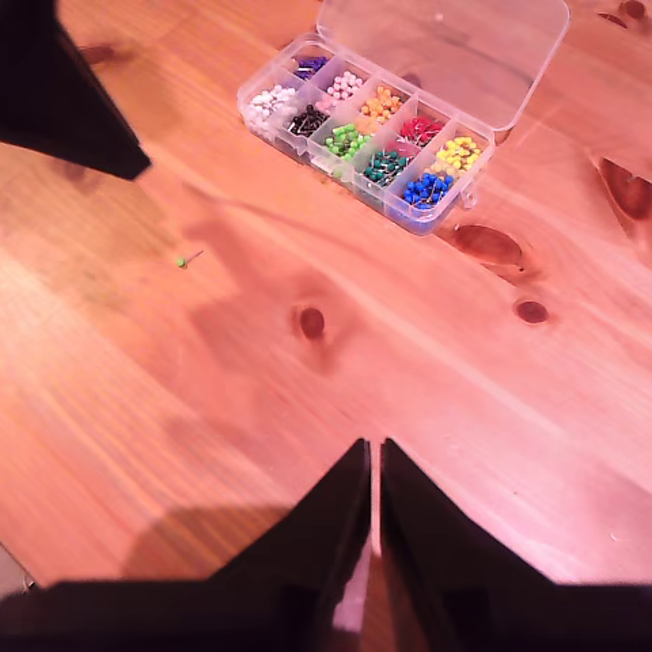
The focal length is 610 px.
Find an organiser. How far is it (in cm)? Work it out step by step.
Location: (462, 67)
Opposite edges: (318, 27), (509, 128)
Span in pixels = sqrt((509 - 318)^2 + (128 - 27)^2) = 216 px
Physical span: about 12.7 cm
Depth = focal length * physical span / span in pixels = 610 * 12.7 / 216 = 35.9 cm
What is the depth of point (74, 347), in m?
0.28
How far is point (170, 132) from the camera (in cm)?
33.5
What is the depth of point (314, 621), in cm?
7.2
